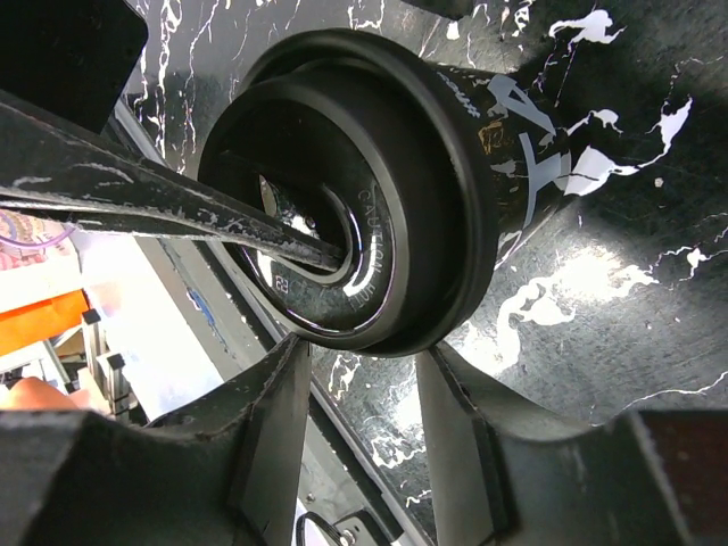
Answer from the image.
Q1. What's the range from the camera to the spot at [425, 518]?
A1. The camera is 313 mm from the spot at [425, 518].

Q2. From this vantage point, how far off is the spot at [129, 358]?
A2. Maybe 788 mm.

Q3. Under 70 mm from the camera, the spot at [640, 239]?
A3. No.

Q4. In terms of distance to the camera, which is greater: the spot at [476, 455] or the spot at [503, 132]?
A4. I think the spot at [503, 132].

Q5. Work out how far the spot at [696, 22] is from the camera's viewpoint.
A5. About 130 mm.

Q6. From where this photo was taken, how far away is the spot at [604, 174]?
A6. About 161 mm.

